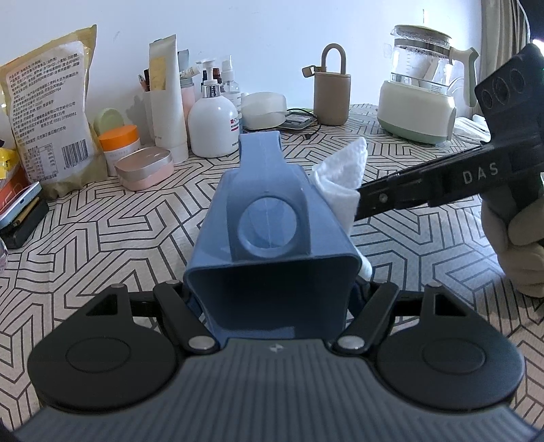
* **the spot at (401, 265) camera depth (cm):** 18
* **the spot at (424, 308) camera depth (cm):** 7
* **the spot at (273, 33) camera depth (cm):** 47
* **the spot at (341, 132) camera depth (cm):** 46
